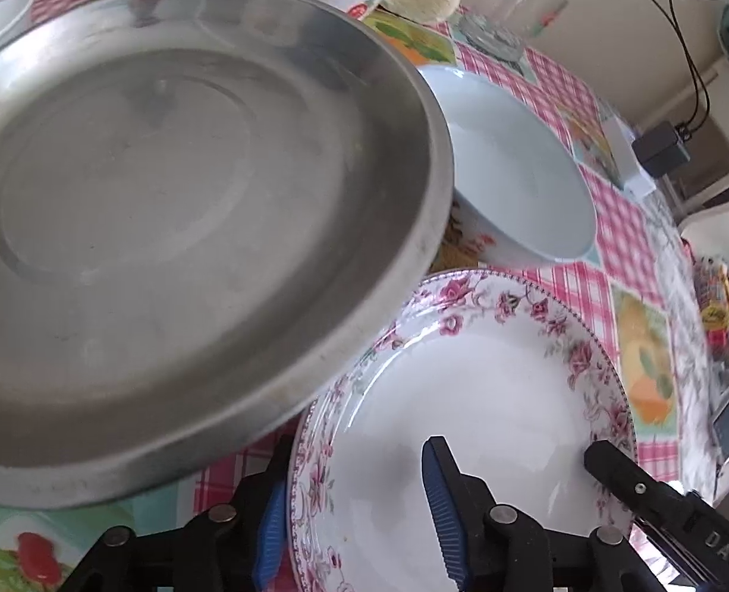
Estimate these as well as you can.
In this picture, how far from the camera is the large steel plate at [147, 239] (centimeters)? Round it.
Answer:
10
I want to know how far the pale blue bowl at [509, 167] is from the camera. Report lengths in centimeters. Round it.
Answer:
19
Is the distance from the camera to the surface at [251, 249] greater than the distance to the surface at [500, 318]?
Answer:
no
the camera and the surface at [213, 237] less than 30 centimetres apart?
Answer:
yes
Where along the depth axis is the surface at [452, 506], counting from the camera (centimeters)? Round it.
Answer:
8
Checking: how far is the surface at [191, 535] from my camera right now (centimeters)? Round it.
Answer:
6
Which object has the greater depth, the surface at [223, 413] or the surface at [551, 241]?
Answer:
surface at [551, 241]
